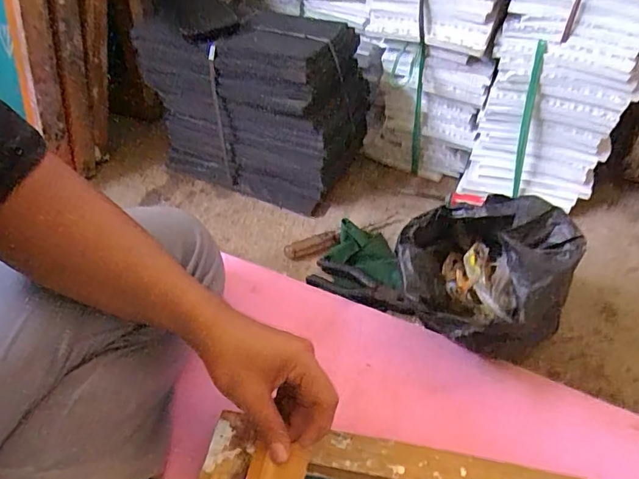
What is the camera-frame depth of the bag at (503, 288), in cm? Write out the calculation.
Edge pixels: (395, 252), (585, 252)
True size across the line of sight ≈ 21.1 cm
Size in pixels = 585 − 395 = 190 px
Focal length ≈ 480 px
Distance from the camera = focal length × true size ÷ size in pixels = 480 × 21.1 ÷ 190 = 53.3 cm
